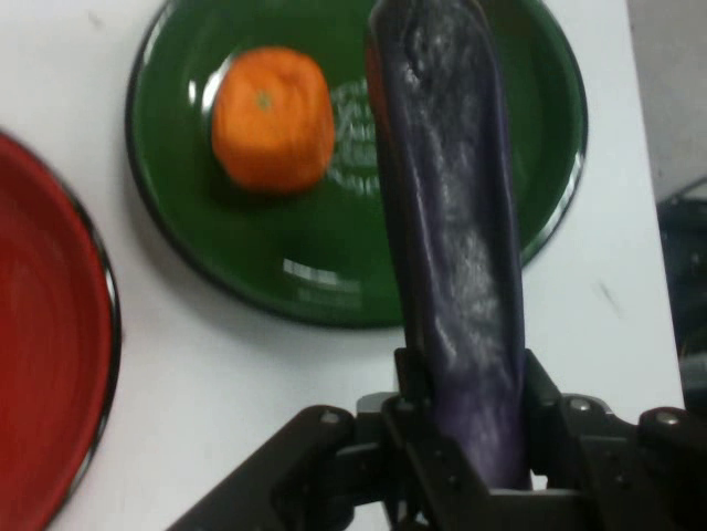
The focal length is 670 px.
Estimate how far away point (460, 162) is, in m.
0.16
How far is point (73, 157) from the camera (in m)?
0.34
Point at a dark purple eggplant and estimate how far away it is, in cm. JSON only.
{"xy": [452, 233], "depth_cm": 16.0}
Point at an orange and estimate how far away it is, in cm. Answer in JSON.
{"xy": [274, 118], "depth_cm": 31.1}
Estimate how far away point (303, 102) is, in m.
0.32
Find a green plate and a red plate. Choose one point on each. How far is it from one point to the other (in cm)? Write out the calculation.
Green plate: pixel (330, 288), depth ≈ 33.2 cm
Red plate: pixel (43, 344), depth ≈ 31.9 cm
Gap in the image plane ≈ 13.8 cm
Depth gap = 33.2 - 31.9 = 1.3 cm
Distance = √(gap in the image plane² + depth gap²) = √(13.8² + 1.3²) = 13.9 cm
